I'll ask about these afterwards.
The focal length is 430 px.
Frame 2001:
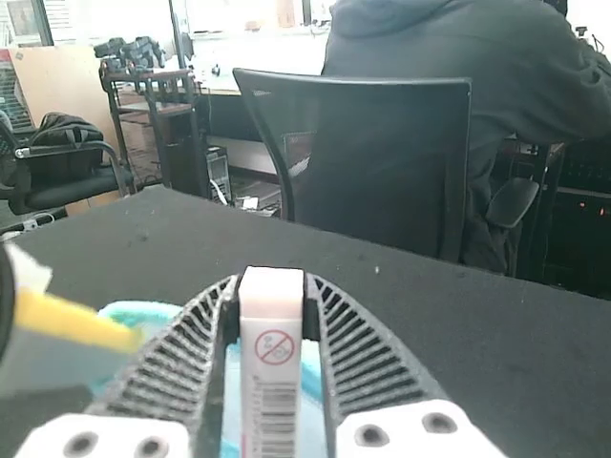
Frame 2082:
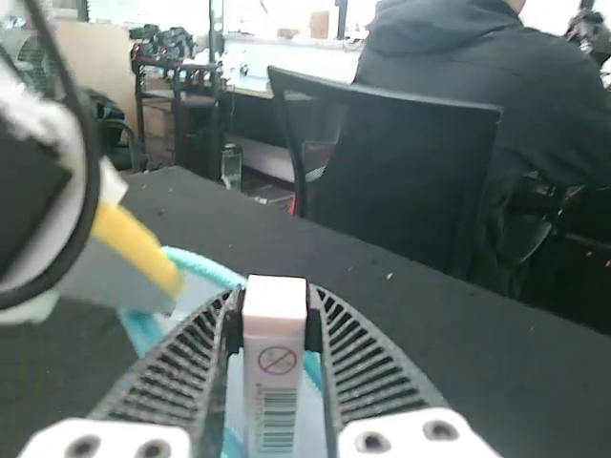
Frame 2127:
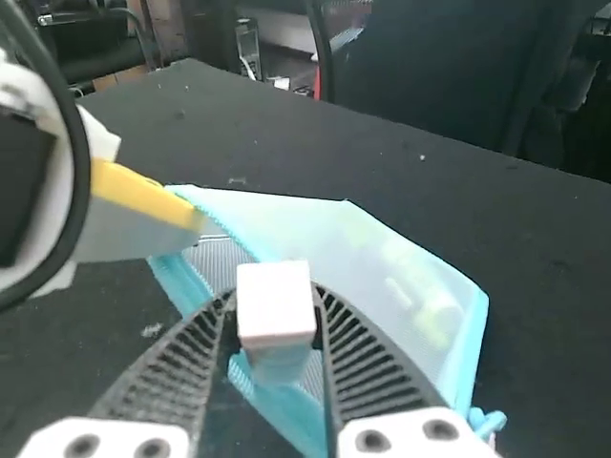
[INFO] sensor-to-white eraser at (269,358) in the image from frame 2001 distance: 13 centimeters.
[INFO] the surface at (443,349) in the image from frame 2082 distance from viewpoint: 34 centimeters.
